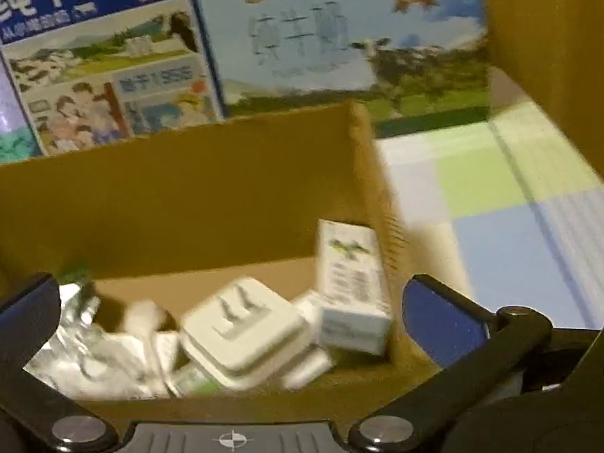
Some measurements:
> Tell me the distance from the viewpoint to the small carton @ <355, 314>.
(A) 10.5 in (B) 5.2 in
A
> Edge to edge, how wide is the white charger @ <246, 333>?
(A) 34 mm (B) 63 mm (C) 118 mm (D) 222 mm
B
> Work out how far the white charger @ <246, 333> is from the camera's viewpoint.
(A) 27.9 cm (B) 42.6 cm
A
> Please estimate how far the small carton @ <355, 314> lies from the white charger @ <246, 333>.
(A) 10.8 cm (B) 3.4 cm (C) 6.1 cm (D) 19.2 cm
C
